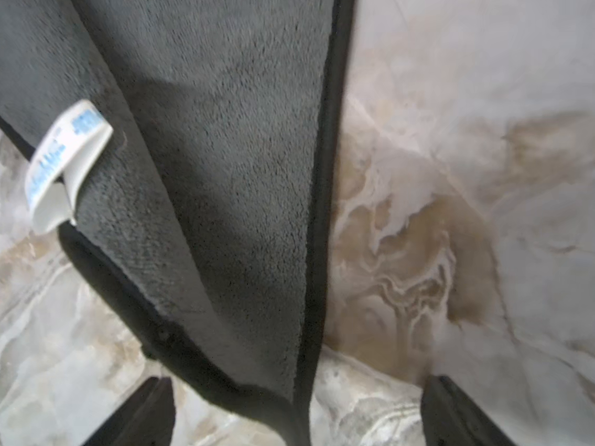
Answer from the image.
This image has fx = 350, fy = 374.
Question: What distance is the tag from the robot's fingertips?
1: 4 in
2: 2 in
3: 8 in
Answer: 1

